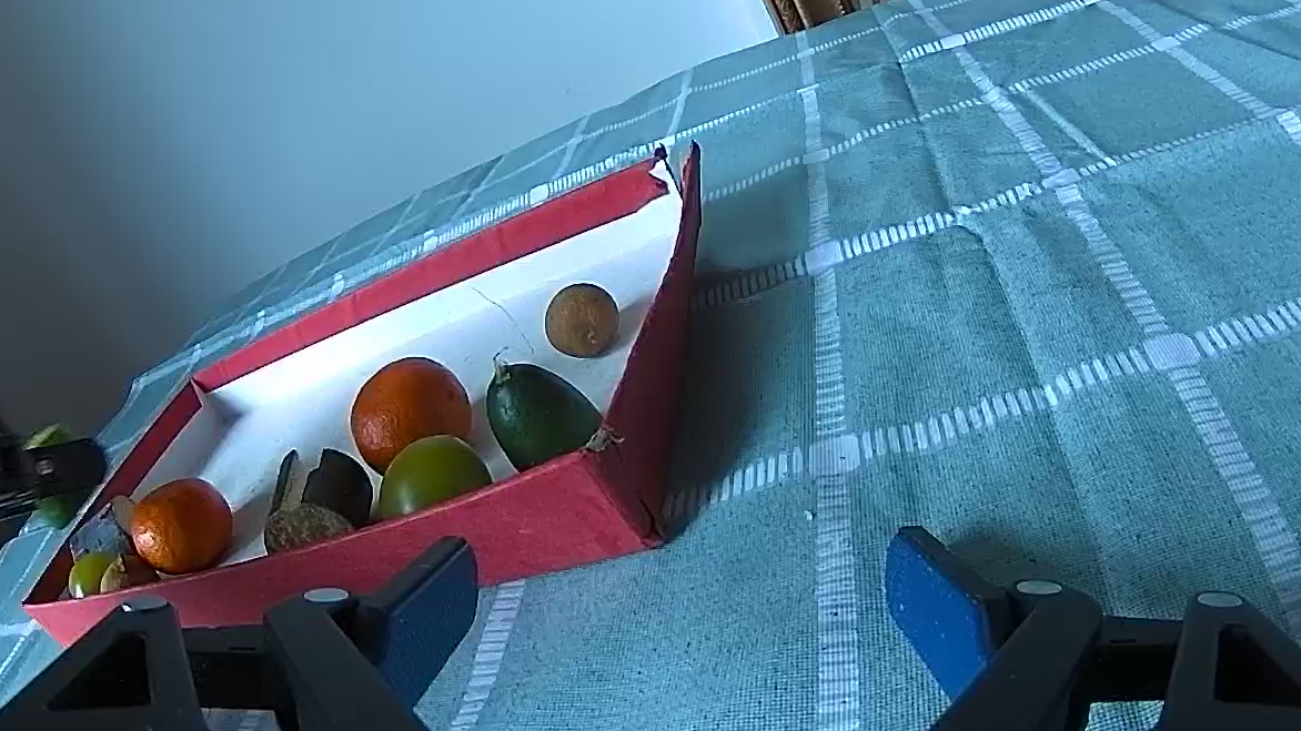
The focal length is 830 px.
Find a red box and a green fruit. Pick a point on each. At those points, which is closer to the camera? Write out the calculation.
Red box: pixel (583, 506), depth ≈ 19.7 cm
Green fruit: pixel (540, 416), depth ≈ 23.1 cm
Depths: 19.7 < 23.1
Closer to the camera: red box
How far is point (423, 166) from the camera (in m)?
0.905
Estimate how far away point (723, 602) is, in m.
0.180
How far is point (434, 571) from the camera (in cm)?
11.5
